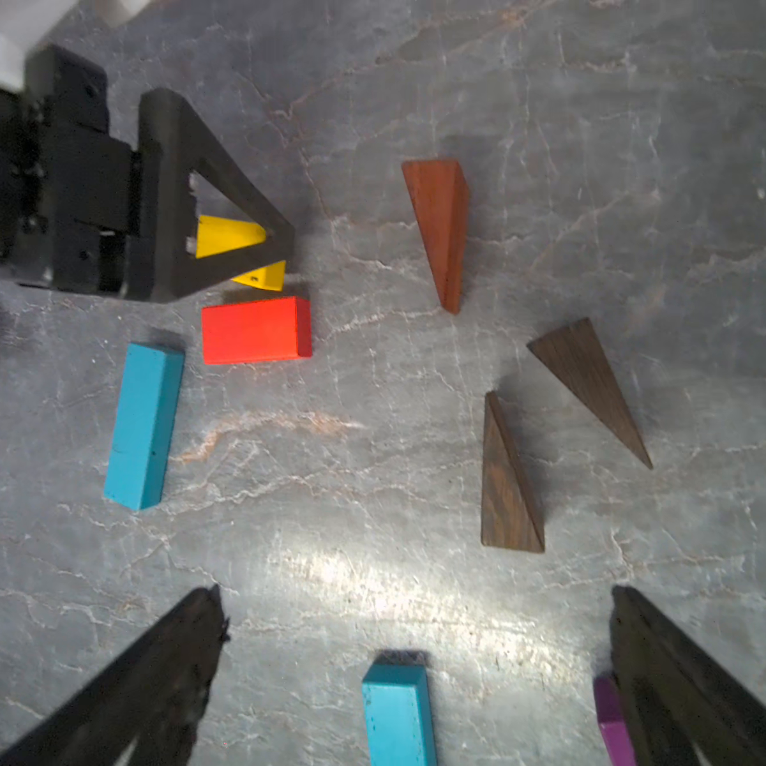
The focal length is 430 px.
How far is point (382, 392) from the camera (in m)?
0.22
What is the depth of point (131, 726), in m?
0.07
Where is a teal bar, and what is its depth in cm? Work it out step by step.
Location: (152, 365)
Edge pixels: (130, 508), (157, 346)
Apparent size = sqrt((157 - 130)**2 + (508 - 346)**2) = 164 px
True size ~ 9.1 cm
Distance from the camera = focal length * true size / apparent size = 430 * 9.1 / 164 = 23.9 cm
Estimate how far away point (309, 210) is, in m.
0.24
